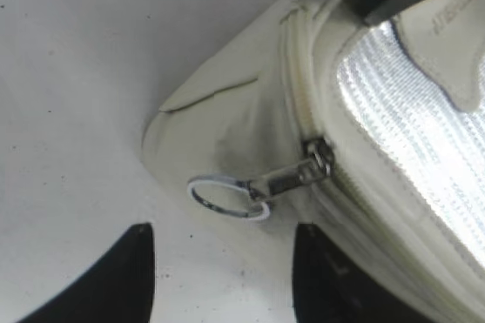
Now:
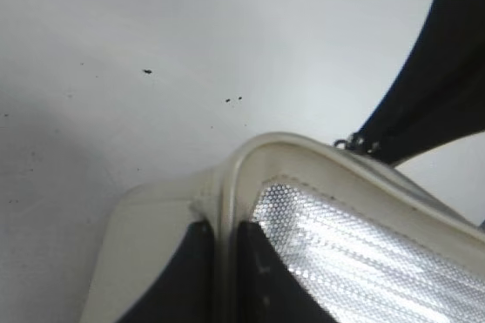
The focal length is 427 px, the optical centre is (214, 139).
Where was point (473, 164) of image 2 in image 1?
out of view
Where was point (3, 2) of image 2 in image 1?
out of view
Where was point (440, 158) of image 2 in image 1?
out of view
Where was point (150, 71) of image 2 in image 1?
out of view
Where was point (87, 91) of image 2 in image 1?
out of view
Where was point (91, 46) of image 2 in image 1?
out of view
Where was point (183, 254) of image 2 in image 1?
on the gripper
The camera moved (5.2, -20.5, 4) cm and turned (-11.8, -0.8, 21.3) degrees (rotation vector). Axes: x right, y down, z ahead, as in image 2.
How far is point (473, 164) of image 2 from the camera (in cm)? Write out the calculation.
In image 1: out of view, so can't triangulate
Estimated depth ≈ 35.6 cm
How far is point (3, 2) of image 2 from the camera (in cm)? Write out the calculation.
In image 1: out of view, so can't triangulate
Estimated depth ≈ 23.2 cm
